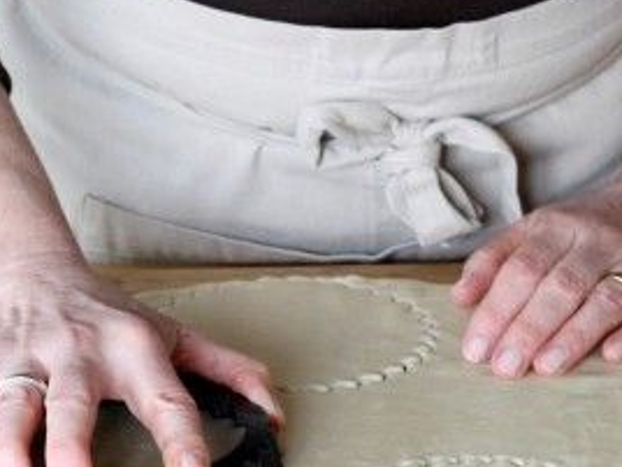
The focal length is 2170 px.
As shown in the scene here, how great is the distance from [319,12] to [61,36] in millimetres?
175

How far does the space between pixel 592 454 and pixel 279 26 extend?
339mm

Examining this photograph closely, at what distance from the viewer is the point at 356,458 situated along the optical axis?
963mm

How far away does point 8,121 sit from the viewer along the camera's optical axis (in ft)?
3.66

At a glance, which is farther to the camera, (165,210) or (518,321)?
(165,210)

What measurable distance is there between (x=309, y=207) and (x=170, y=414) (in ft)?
1.17

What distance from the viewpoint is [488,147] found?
1230mm

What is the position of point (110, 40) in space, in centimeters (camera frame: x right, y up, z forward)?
(-11, 11, 125)

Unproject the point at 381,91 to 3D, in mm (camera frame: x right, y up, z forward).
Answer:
(40, 79, 1218)

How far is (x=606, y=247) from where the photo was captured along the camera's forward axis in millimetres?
1137

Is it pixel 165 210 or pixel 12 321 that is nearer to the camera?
pixel 12 321

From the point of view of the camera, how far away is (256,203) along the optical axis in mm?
1264

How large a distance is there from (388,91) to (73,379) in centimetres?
34

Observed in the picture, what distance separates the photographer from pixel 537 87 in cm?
125

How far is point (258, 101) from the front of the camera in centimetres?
123

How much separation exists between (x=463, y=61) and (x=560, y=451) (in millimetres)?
309

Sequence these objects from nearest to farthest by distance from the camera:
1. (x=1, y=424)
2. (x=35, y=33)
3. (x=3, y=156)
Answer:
1. (x=1, y=424)
2. (x=3, y=156)
3. (x=35, y=33)

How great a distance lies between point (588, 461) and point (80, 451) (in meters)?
0.23

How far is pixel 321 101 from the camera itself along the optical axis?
1.22m

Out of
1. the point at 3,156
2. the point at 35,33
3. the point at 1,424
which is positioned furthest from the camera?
the point at 35,33

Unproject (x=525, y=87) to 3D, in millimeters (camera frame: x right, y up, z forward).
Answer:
(123, 83, 1245)

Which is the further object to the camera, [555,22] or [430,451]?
[555,22]

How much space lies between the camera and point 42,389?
0.94 m
